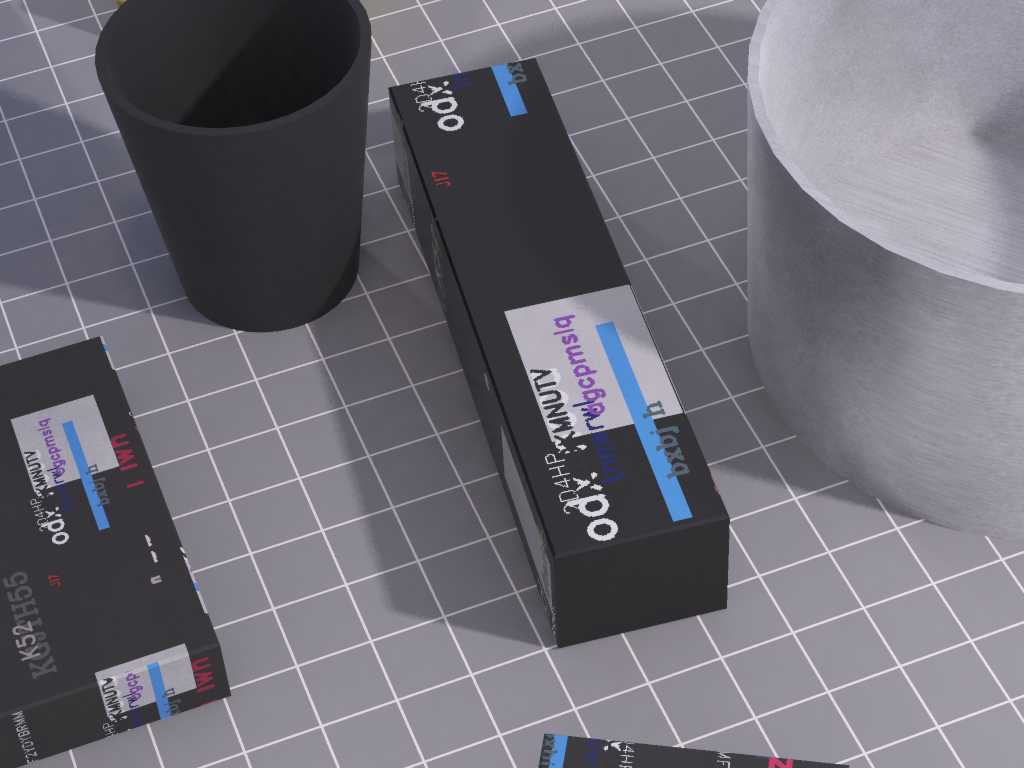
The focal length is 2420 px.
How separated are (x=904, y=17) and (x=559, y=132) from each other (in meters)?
0.108

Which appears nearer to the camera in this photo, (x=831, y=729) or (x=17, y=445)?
(x=831, y=729)

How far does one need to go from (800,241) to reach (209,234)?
0.170 meters

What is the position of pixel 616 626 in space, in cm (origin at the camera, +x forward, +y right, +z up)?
(63.2, 2.7, -6.3)

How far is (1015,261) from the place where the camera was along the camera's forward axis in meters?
0.718

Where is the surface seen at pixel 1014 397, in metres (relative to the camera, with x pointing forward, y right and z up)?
(0.609, 0.126, -0.003)

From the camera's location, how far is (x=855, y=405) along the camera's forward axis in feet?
2.112

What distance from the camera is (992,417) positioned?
2.024 ft

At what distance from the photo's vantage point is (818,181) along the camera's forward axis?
0.738 meters

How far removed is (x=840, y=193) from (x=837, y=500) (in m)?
0.120

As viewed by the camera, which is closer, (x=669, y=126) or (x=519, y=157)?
(x=519, y=157)

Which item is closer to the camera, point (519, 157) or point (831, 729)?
point (831, 729)

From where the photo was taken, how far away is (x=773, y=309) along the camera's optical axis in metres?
0.660

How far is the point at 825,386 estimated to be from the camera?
65.0cm

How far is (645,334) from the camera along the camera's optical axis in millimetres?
656

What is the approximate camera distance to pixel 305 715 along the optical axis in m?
0.623

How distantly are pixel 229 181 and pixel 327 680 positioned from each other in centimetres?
13.9

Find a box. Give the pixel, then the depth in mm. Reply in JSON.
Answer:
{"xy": [558, 358], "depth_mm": 651}
